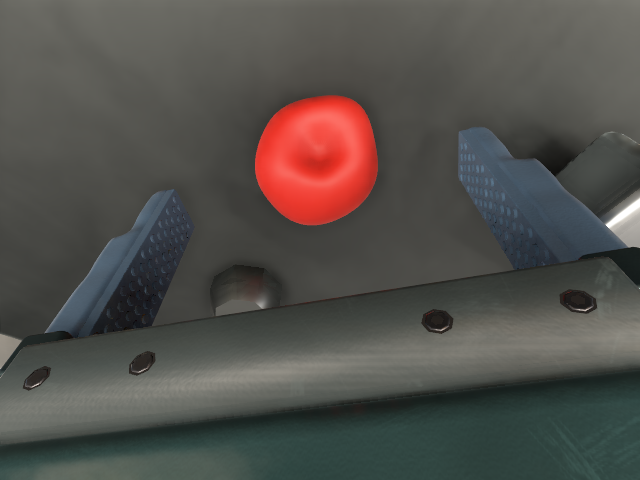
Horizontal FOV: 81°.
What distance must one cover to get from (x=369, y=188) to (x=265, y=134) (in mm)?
45

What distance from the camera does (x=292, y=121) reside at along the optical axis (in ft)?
0.444

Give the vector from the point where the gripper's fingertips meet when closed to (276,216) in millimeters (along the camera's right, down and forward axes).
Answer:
(-21, 11, 48)

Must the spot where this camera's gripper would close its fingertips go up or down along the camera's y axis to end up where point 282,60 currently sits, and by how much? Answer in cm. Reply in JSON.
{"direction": "up", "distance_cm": 4.9}

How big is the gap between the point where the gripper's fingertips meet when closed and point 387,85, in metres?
0.052

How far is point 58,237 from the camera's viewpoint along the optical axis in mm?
207

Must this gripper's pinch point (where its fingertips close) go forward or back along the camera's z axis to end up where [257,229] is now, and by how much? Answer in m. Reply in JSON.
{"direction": "forward", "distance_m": 0.053}

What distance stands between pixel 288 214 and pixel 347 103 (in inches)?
1.86

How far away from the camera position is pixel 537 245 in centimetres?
8.9

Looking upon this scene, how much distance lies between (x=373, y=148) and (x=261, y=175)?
0.044 meters

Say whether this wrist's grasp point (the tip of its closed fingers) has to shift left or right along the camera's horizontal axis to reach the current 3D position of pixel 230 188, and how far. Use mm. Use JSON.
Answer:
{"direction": "left", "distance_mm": 43}

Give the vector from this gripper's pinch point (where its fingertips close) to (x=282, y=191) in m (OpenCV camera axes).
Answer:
(-0.012, 0.005, -0.014)

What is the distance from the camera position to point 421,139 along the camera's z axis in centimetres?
17.3

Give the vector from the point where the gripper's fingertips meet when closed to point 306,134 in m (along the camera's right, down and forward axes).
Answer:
(-0.003, -0.016, -0.013)

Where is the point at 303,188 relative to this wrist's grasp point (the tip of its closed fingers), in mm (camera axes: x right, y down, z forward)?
(-4, 5, -16)

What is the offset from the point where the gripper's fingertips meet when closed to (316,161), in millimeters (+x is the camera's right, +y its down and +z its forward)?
(0, -6, -11)

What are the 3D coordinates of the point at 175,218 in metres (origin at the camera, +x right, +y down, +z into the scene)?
(-0.056, -0.008, 0.146)

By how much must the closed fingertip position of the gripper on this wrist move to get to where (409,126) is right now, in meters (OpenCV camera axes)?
(0.042, -0.028, 0.018)

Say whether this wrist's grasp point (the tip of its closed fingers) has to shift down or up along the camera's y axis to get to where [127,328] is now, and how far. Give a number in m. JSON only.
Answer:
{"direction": "down", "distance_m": 0.048}

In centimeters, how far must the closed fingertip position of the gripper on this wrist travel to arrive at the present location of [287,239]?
6.4
